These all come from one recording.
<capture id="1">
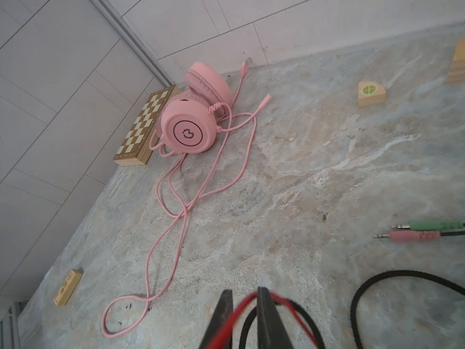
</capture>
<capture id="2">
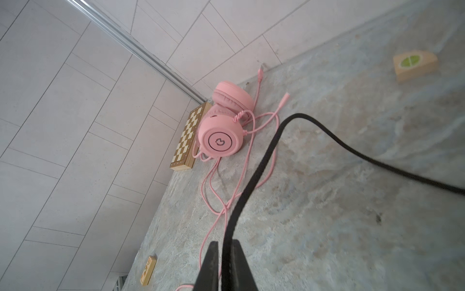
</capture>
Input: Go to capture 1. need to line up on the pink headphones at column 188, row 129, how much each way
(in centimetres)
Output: left: 9.6 / up: 1.7
